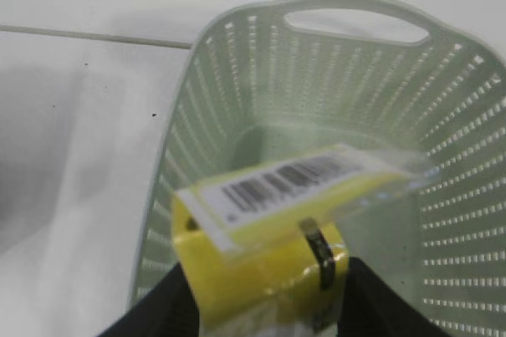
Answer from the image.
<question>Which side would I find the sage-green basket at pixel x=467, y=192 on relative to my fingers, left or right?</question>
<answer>Right</answer>
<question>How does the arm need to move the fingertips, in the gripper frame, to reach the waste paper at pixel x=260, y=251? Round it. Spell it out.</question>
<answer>Left by zero centimetres, up by two centimetres, back by two centimetres</answer>
